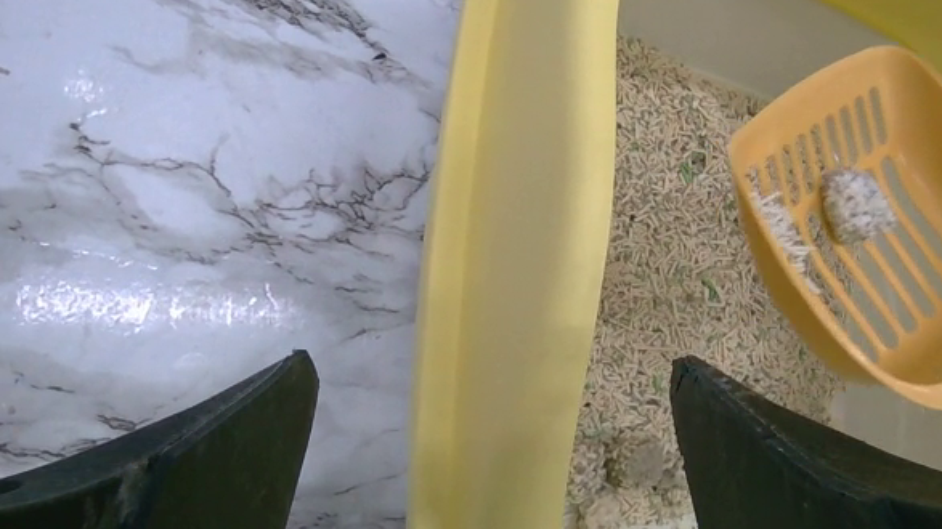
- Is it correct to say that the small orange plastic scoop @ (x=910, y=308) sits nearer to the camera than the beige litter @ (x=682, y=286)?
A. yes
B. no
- A
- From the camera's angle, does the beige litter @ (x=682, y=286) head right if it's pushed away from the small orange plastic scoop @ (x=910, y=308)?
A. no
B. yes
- A
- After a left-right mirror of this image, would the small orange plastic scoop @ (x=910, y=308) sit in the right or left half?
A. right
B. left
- B
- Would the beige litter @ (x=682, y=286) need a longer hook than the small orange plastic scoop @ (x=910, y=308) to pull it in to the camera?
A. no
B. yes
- B
